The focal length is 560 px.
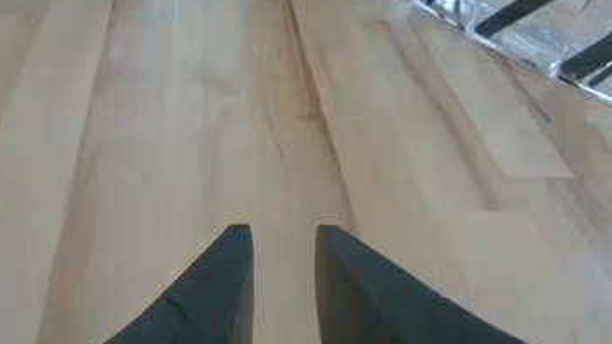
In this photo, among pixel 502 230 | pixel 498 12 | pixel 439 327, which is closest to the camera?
pixel 439 327

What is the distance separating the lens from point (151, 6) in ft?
1.33

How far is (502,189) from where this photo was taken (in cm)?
31.4

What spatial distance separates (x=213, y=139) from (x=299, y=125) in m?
0.05

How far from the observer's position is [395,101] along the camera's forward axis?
0.36m

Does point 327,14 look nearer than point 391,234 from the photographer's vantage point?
No

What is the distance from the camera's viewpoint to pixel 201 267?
8.3 cm

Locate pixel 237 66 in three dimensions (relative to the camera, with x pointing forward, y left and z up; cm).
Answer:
(36.3, 4.5, 6.9)

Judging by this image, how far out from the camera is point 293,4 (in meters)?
0.44

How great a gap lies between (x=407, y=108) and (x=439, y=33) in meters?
0.11

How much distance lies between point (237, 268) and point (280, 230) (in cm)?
18.3

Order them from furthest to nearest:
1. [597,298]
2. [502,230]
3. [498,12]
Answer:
[498,12] > [502,230] > [597,298]

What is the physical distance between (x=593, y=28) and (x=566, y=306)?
0.20m

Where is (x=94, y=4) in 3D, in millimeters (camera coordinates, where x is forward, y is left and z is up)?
(395, 156, 124)

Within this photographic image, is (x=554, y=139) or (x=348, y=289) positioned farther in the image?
(x=554, y=139)

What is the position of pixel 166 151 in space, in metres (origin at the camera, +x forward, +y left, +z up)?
(0.292, 0.074, 0.011)

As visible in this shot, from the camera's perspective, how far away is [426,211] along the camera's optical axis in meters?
0.29

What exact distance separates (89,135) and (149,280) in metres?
0.10

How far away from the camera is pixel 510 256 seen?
279mm

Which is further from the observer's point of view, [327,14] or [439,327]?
[327,14]

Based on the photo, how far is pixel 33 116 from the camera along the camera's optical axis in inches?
11.63

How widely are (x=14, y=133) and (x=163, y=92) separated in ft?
0.29

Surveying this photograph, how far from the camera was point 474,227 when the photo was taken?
11.40 inches
